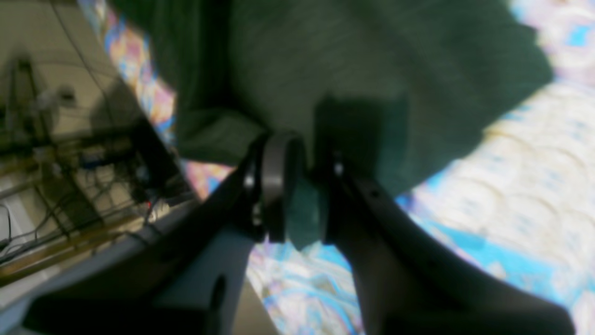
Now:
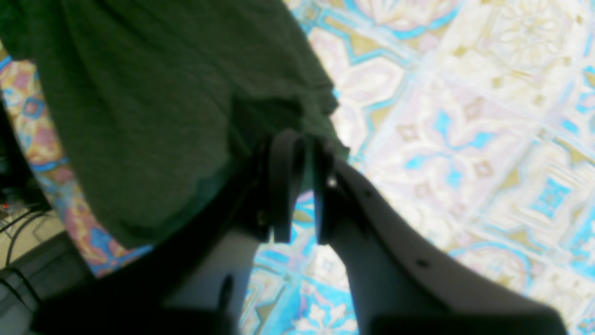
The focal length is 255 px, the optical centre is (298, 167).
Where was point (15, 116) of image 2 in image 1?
[135, 84]
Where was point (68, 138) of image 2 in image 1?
[174, 86]
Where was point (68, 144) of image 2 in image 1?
[174, 91]
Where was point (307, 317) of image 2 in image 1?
hidden
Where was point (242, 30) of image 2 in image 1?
out of view
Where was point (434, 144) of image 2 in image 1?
out of view
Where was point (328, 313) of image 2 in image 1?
hidden
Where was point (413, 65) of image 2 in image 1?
out of view
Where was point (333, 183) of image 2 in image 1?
on the gripper
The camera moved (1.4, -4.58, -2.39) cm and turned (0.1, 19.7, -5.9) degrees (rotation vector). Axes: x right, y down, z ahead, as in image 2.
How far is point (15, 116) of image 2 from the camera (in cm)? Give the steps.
Same point in image 1: (135, 84)
Lens distortion: too large to triangulate
Estimated depth: about 16.9 cm
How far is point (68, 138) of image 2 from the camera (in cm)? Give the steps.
Same point in image 1: (174, 86)
Lens distortion: small
Without the rotation = (174, 86) rotated by (-0.1, -19.7, 5.9) degrees = (51, 43)
Disparity in y = 43 - 138 = -95 px
Pixels from centre = 43 - 167 = -124 px
Depth = (focal length * move down - pixels from centre * move ahead) / disparity = (255 * (-4.58) - (-124) * (-2.39)) / (-95) = (-1167.9 - 296.36) / (-95) = -1464.26 / (-95) = 15.4 cm
